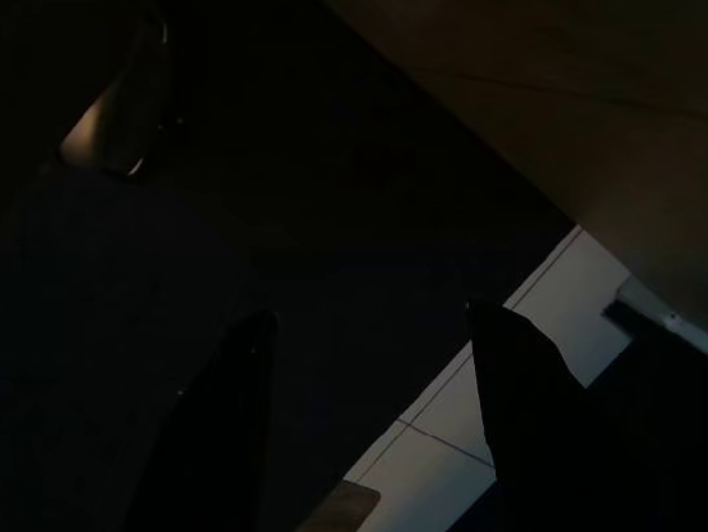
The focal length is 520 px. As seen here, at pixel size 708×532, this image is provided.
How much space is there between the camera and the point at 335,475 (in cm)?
78.9

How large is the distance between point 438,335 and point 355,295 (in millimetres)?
135

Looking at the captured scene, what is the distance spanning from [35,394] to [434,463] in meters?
0.57

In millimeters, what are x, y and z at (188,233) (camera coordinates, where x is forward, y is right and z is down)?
(594, -191, -37)

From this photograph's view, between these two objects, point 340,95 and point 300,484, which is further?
point 300,484

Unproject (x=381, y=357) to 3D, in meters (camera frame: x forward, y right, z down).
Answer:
(0.713, 0.037, 0.123)

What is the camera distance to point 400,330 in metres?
0.70

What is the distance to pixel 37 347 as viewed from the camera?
1.983 ft

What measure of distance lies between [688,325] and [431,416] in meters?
0.35

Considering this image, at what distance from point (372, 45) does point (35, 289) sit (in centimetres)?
45.9

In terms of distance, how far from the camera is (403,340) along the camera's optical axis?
0.71 meters

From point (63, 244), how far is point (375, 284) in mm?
368

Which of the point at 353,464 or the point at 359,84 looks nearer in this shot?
the point at 359,84

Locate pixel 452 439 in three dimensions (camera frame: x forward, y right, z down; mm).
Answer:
(813, 150, 265)

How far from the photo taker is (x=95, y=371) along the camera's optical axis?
63.0 cm

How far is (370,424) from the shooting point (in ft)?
2.49

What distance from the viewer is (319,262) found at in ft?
2.09

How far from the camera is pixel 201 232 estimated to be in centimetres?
59.6

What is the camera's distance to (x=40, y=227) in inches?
21.70

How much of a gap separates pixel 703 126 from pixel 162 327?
22.73 inches
